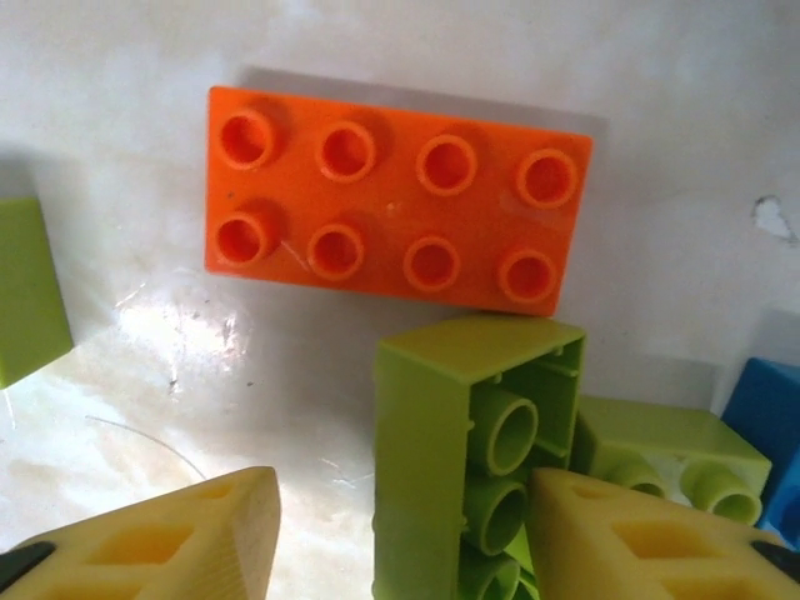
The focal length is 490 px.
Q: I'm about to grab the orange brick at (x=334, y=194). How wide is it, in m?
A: About 0.030m.
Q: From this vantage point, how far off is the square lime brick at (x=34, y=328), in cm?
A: About 9.2cm.
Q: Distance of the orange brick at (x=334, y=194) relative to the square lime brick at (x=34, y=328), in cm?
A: About 6.3cm.
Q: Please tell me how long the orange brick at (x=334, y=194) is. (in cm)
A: About 6.2cm.
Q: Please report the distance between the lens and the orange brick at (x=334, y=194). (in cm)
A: About 8.2cm.
